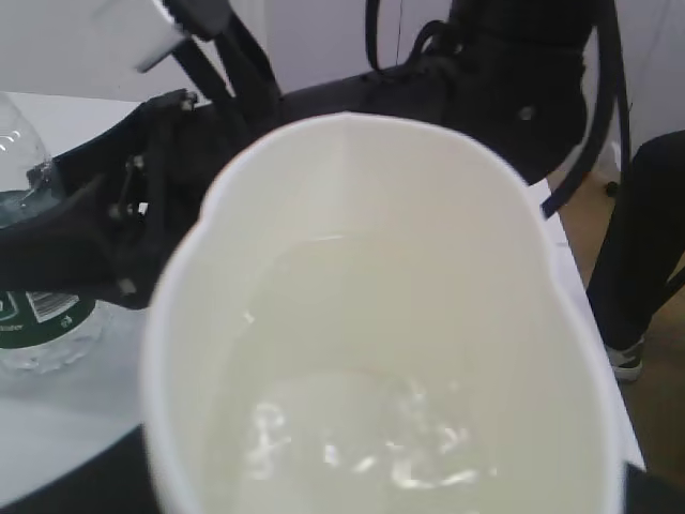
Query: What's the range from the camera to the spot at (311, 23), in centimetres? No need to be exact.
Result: Around 148 cm.
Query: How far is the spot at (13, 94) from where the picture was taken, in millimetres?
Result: Around 549 mm.
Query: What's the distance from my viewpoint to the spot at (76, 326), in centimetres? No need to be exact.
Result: Around 26 cm.
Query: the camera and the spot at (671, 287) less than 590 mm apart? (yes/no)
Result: No.
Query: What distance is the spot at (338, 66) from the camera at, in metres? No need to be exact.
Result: Around 1.56 m.
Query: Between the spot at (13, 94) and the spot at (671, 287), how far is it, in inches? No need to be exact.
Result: Around 54 in.
